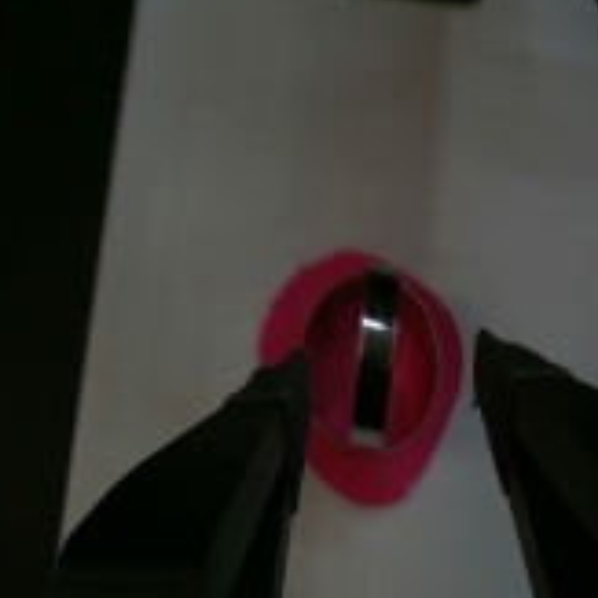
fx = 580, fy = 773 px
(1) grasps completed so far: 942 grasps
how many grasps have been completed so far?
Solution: 942 grasps
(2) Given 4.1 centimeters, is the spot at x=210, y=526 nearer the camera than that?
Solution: No
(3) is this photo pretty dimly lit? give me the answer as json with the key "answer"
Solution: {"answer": "yes"}
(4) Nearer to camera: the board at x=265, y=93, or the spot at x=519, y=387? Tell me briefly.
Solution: The spot at x=519, y=387, by the look of it.
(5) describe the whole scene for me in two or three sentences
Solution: a flattened piece of pink, dough-like material lies on a pale flat surface, with a round metal cutter with a strap handle sitting on it. two dark gripper fingers reach in from the bottom on either side of the cutter. the image is dim and a bit blurry, with a black area along the left.
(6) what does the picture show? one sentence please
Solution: a gripper's dark fingers are positioned around a shiny round cutter resting on flat pink dough-like material.
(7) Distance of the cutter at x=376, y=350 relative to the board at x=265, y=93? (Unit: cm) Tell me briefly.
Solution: ~13.8 centimeters
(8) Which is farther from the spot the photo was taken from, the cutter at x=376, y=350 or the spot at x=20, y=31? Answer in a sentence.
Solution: The spot at x=20, y=31 is deeper.
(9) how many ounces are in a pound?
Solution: 16 ounces
